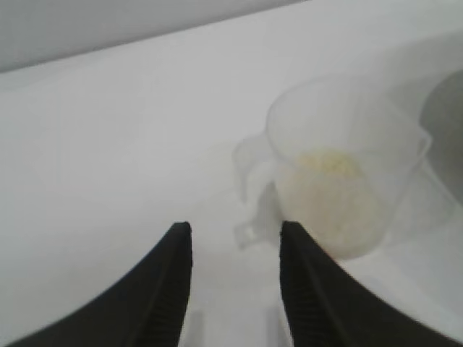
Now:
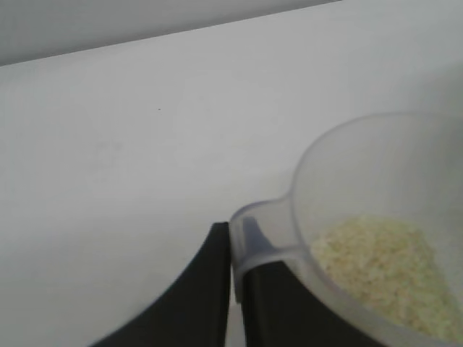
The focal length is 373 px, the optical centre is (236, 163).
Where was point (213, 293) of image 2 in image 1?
on the gripper
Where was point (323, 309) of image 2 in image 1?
on the gripper
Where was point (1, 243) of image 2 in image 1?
[42, 148]
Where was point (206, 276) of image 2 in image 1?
on the gripper
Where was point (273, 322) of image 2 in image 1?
on the gripper
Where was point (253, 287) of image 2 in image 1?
on the gripper
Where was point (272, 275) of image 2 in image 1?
on the gripper
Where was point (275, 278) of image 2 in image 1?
on the gripper
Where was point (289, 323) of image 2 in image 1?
on the gripper
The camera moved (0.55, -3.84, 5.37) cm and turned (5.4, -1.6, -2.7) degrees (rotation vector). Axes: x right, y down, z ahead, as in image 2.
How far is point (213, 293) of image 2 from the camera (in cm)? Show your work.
Same point in image 1: it moves with the camera, so can't triangulate
Depth: about 7.9 cm
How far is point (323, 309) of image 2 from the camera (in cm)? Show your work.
Same point in image 1: it moves with the camera, so can't triangulate
Depth: about 7.4 cm
